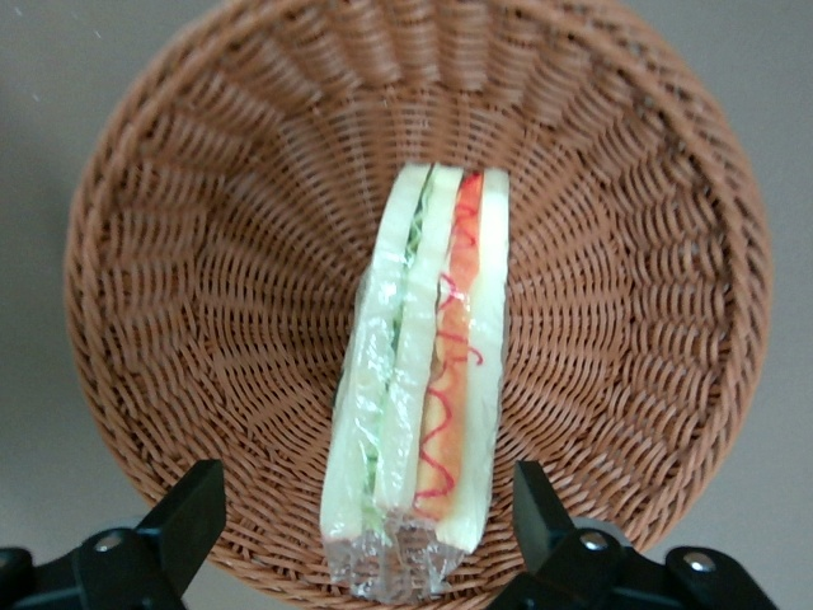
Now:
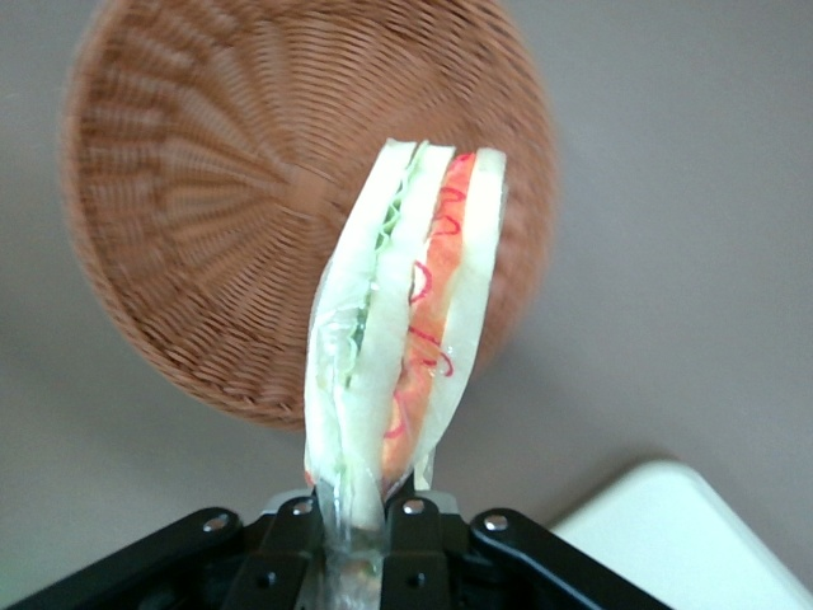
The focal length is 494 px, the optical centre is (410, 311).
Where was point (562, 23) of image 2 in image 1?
[773, 242]
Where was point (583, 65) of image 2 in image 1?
[772, 295]
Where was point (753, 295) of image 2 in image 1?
out of view
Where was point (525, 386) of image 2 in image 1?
hidden
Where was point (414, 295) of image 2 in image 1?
moved
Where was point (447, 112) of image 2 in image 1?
[614, 293]
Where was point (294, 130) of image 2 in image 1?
hidden
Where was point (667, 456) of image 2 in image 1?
out of view
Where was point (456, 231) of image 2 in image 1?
moved
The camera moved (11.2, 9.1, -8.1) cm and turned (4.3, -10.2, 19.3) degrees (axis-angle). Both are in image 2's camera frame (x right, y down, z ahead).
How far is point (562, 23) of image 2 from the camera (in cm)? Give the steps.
Same point in image 1: (773, 242)
Lens distortion: small
With the camera's turn undone = (773, 242) rotated by (-4.3, 10.2, -19.3) degrees = (873, 123)
Shift in x = 873 − 562 = 311 px
Pixels from centre = 873 − 410 = 463 px
Depth = (focal length × move right − pixels from centre × move ahead) ÷ shift = (494 × 11.2 − 463 × (-8.1)) ÷ 311 = (5532.8 − (-3750.3)) ÷ 311 = 9283.1 ÷ 311 = 29.8 cm
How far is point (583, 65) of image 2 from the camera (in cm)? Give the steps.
Same point in image 1: (772, 295)
Lens distortion: small
With the camera's turn undone = (772, 295) rotated by (-4.3, 10.2, -19.3) degrees = (898, 179)
Shift in x = 898 − 583 = 315 px
Pixels from centre = 898 − 410 = 488 px
Depth = (focal length × move right − pixels from centre × move ahead) ÷ shift = (494 × 11.2 − 488 × (-8.1)) ÷ 315 = (5532.8 − (-3952.8)) ÷ 315 = 9485.6 ÷ 315 = 30.1 cm
